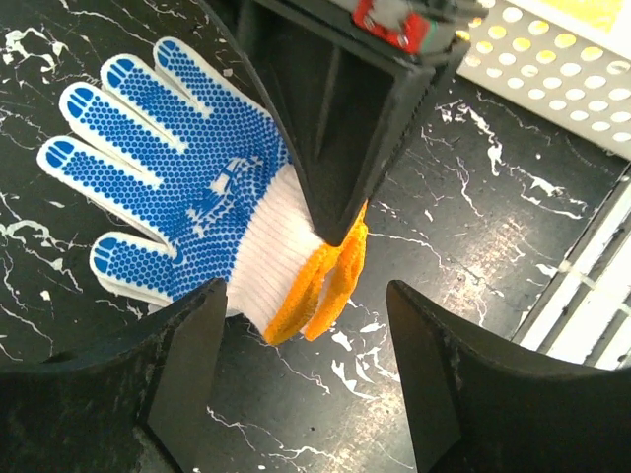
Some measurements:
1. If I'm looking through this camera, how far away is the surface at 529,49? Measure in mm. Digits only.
209
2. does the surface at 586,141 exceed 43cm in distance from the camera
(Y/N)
N
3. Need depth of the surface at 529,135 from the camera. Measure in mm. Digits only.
262
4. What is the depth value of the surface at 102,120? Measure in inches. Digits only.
9.5
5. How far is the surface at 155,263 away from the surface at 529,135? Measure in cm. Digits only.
26.1
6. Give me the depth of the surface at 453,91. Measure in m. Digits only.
0.263
